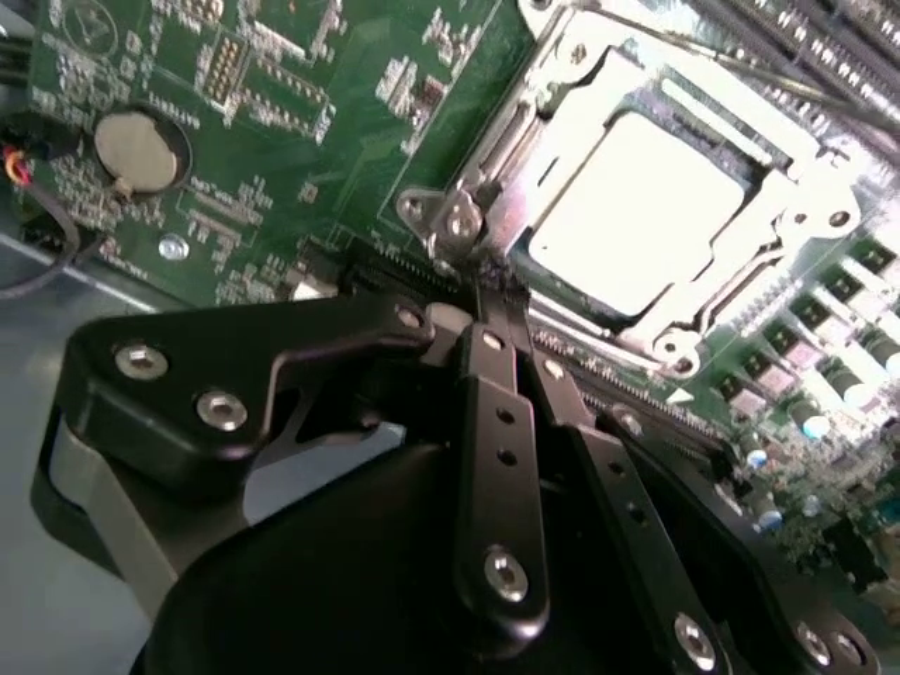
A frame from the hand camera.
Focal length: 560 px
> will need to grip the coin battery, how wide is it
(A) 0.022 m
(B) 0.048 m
A
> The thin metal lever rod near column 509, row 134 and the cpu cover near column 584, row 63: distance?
0.022 m.
